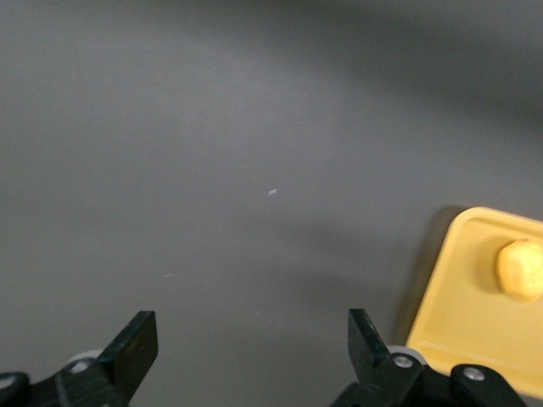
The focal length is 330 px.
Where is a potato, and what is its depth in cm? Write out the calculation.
Position in the image: (519, 268)
Opposite edges: (519, 240), (519, 299)
Apparent size = 299 - 240 = 59 px
Physical size ~ 8.8 cm
Distance from the camera = focal length * physical size / apparent size = 330 * 8.8 / 59 = 49.2 cm
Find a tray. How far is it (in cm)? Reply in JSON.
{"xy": [462, 318], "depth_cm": 51.8}
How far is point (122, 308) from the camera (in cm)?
55.0
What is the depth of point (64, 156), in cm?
50.9
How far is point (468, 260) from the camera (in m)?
0.501
